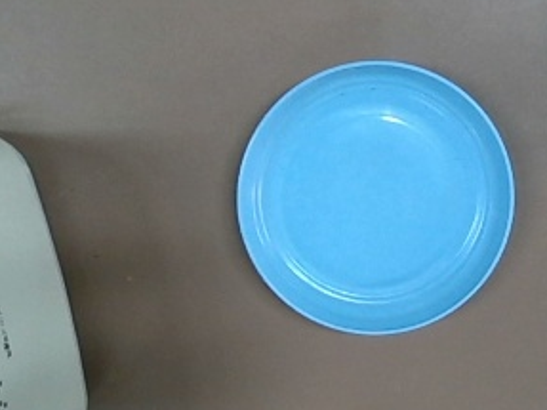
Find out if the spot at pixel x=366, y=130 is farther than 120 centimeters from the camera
no
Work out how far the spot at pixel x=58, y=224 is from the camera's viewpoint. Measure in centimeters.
57
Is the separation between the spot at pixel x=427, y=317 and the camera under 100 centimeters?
yes
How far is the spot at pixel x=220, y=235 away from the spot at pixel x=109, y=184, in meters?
0.09
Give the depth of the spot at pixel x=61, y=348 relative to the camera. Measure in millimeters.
528
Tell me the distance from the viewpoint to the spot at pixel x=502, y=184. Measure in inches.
21
